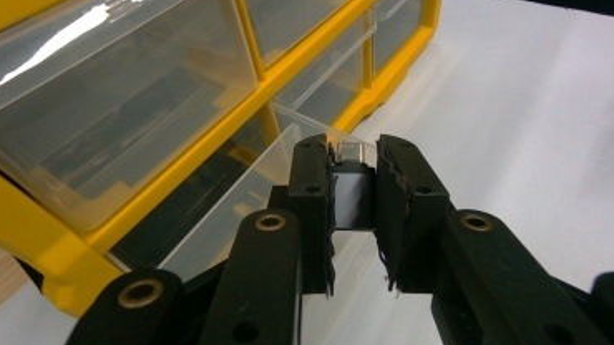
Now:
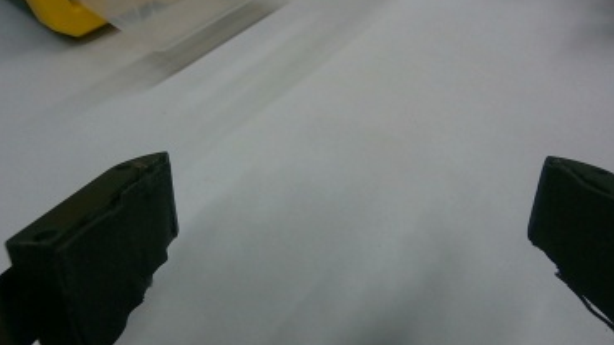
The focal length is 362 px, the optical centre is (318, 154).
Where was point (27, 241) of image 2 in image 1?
on the gripper
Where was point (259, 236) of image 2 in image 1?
out of view
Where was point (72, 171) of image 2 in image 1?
out of view
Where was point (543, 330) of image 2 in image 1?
out of view
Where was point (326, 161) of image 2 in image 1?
out of view
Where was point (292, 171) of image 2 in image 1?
out of view
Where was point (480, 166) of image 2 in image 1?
out of view
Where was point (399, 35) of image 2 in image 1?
hidden
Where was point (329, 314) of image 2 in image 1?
out of view
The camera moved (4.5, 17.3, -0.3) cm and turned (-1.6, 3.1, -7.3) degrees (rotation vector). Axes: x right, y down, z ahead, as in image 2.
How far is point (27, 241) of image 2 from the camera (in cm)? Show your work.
Same point in image 1: it moves with the camera, so can't triangulate
Depth ~ 5.5 cm
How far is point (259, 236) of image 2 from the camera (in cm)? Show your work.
Same point in image 1: out of view, so can't triangulate
Depth ~ 15.6 cm
